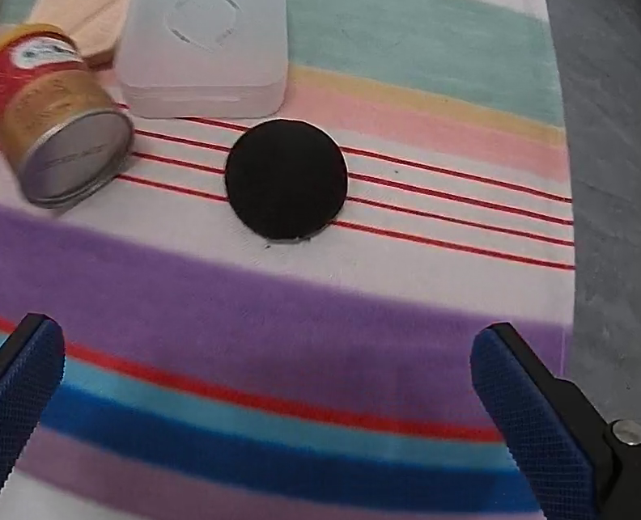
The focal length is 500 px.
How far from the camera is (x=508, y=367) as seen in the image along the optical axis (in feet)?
0.322

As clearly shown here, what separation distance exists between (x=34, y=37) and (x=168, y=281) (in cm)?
12.0

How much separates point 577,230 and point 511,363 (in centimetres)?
78.1

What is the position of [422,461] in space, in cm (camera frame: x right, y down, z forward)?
(4.3, 8.3, 19.0)

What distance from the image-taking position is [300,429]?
7.45 inches

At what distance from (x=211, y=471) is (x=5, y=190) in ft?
0.517

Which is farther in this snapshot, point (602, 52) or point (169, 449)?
point (602, 52)

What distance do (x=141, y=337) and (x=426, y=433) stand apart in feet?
0.400

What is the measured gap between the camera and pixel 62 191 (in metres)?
0.192

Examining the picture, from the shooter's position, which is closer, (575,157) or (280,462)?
(280,462)

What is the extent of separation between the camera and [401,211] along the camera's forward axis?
0.222 m

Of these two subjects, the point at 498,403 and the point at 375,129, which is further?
the point at 375,129

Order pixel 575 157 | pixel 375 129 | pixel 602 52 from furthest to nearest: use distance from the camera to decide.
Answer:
pixel 602 52, pixel 575 157, pixel 375 129

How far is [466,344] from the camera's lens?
0.208m

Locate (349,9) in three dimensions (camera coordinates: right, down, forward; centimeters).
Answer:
(1.9, -14.0, 25.6)

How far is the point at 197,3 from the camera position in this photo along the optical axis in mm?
214

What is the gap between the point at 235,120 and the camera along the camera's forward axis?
22.6cm

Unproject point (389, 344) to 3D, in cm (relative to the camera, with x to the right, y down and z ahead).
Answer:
(2.9, 3.5, 20.4)

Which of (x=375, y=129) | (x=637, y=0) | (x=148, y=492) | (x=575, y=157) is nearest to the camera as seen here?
(x=148, y=492)

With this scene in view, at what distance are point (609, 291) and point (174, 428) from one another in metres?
0.779

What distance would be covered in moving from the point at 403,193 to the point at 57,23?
19.8 cm

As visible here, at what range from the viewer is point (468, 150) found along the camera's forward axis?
236 mm

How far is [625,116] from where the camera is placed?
858 mm
